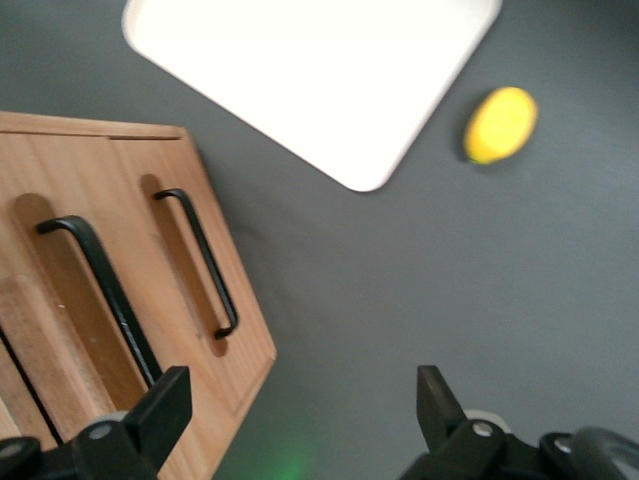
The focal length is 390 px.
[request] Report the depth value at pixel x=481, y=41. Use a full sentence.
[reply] Pixel x=481, y=41 lies at roughly 42.1 cm from the camera.
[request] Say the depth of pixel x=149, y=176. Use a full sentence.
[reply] From where the picture was taken, pixel x=149, y=176 is about 39.5 cm away.
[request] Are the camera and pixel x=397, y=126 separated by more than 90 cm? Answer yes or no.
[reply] no
